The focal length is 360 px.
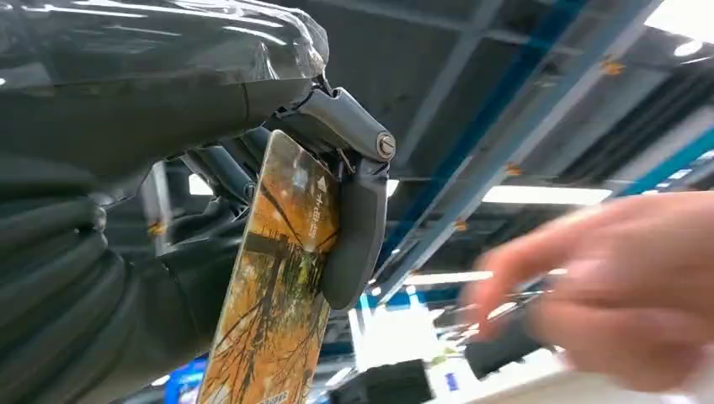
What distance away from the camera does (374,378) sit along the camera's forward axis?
767 millimetres
